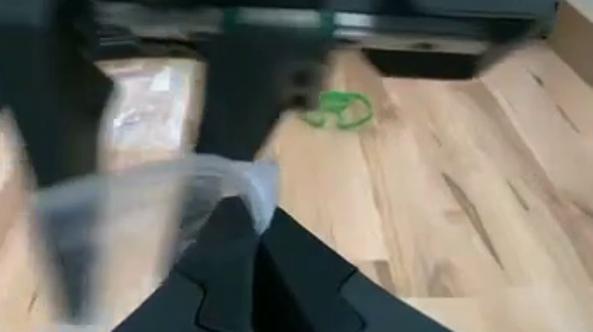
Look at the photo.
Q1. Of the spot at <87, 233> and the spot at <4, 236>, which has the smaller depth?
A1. spot at <87, 233>

